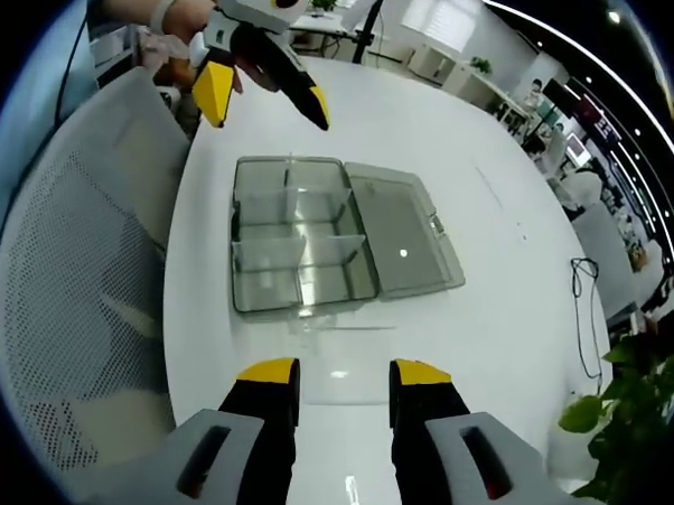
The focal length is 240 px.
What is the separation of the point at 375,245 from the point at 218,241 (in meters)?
0.160

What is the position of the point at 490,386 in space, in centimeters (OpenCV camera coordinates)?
(19.0, 16.8, 21.4)

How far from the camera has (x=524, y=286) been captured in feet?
1.034

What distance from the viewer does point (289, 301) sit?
21.2 centimetres

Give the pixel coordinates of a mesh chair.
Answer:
(85,273)

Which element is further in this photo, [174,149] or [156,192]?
[174,149]

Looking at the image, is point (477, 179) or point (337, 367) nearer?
point (337, 367)

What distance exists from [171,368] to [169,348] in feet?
0.061

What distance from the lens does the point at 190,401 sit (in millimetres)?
145

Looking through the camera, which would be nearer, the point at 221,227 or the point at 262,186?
the point at 221,227

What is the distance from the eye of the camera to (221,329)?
0.184 metres

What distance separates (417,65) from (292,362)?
4925 mm

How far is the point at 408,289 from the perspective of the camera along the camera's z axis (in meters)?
0.215

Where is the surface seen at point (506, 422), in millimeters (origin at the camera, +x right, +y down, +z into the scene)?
(223, 227, 191)

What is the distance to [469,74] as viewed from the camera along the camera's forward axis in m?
2.310

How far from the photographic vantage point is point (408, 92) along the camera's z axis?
0.587 m

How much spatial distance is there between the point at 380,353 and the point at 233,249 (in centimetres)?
16.1

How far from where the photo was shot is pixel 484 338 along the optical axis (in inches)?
9.68

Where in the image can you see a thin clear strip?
[346, 328]
